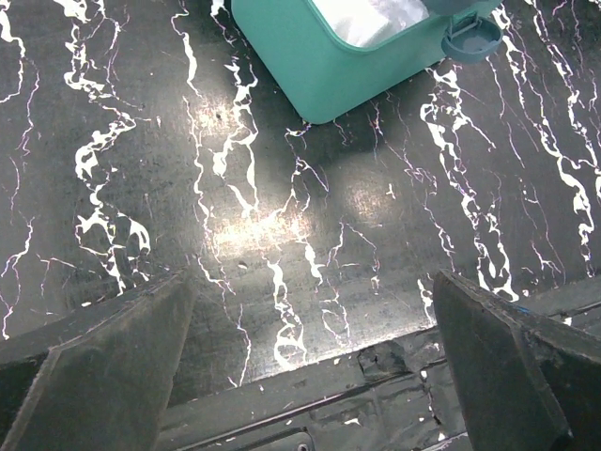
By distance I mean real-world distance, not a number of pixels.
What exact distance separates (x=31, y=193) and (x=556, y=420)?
363 mm

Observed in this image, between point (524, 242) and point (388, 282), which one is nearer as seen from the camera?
point (388, 282)

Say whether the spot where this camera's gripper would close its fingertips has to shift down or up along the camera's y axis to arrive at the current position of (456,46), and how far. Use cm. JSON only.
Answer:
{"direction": "up", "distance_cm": 15.1}

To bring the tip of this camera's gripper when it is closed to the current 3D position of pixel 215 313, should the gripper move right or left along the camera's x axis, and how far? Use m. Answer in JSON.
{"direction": "left", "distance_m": 0.073}

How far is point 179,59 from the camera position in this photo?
370 mm

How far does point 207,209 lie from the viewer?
34.7cm

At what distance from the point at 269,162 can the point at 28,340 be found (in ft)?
0.969

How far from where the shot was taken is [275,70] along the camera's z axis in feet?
1.203

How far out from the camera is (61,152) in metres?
0.333

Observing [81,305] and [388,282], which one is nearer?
[81,305]

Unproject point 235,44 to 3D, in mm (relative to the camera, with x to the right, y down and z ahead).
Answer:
(-61, -170, 385)

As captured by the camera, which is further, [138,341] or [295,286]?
[295,286]

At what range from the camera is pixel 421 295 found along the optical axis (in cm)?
36.8

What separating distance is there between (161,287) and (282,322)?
0.745 feet

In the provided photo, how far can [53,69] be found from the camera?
1.136 ft

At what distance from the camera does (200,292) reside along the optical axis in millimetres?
331

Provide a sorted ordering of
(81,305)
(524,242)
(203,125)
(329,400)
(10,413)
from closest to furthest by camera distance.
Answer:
(10,413)
(81,305)
(329,400)
(203,125)
(524,242)

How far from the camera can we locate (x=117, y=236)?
32.8cm

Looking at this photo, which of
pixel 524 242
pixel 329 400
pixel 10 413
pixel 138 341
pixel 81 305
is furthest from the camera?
pixel 524 242

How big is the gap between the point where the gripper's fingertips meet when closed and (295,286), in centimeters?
20.1

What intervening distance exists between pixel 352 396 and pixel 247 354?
98 millimetres

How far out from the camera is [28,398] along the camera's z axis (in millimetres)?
67

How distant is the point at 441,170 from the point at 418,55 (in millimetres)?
113

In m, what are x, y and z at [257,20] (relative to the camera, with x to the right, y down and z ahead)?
(-0.035, -0.172, 0.342)

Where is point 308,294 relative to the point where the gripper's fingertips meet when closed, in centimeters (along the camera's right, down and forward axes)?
(0.3, 4.0, 19.9)

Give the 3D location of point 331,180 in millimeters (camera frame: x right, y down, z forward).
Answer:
(29, -41, 375)

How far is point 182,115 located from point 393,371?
29.1 centimetres
